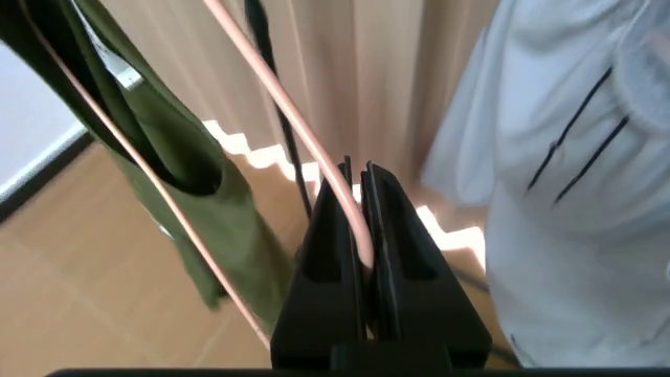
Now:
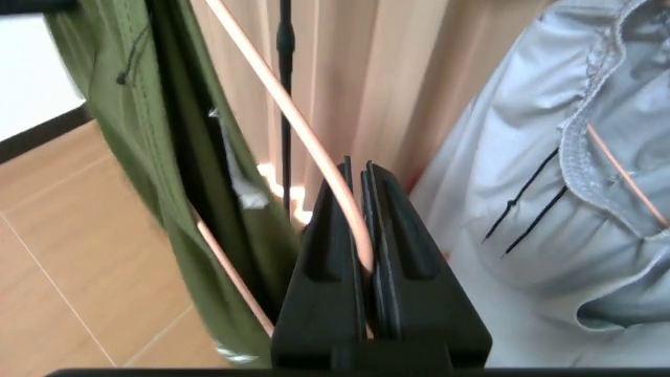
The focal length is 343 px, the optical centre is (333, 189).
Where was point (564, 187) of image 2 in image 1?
[625, 117]
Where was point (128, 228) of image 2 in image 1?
[156, 245]
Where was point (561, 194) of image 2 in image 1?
[622, 125]
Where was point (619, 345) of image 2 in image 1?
out of view
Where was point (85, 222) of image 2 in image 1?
[114, 248]
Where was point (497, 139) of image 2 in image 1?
[524, 74]
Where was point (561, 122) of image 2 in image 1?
[608, 35]
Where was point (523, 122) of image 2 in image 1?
[554, 46]
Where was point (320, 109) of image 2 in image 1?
[315, 82]
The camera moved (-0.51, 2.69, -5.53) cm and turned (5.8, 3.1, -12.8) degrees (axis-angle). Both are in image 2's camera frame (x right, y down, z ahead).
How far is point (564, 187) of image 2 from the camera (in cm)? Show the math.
Match in image 1: (625, 117)
Lens distortion: small
Corrected for the turn = (625, 117) rotated by (-5.8, -3.1, 12.8) degrees = (597, 215)
Disparity in x = 597 − 564 = 33 px
Pixels from centre = 597 − 333 = 264 px
Depth = (focal length × move right − pixels from centre × move ahead) / disparity = (343 × (-0.51) − 264 × (-5.53)) / 33 = (-174.93 − (-1459.92)) / 33 = 1284.99 / 33 = 38.9 cm
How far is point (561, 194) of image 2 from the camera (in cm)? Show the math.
Match in image 1: (622, 125)
Lens distortion: small
Corrected for the turn = (622, 125) rotated by (-5.8, -3.1, 12.8) degrees = (593, 222)
Disparity in x = 593 − 561 = 32 px
Pixels from centre = 593 − 333 = 260 px
Depth = (focal length × move right − pixels from centre × move ahead) / disparity = (343 × (-0.51) − 260 × (-5.53)) / 32 = (-174.93 − (-1437.8)) / 32 = 1262.87 / 32 = 39.5 cm
